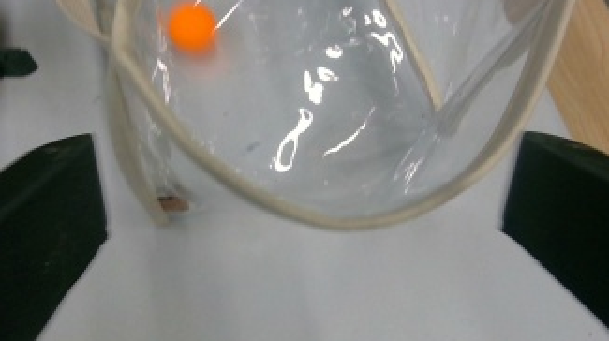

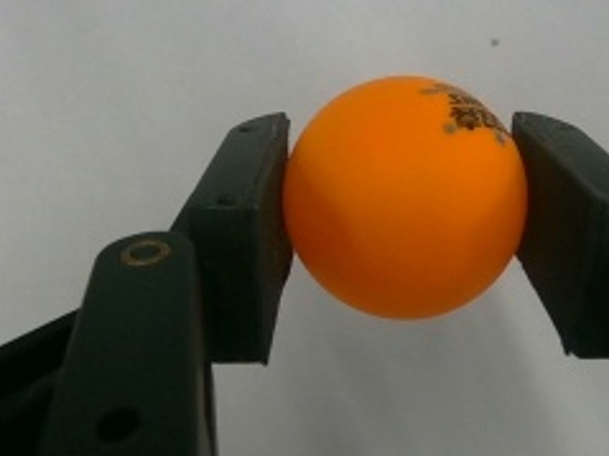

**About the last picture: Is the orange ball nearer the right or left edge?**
right

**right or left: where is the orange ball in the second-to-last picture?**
left

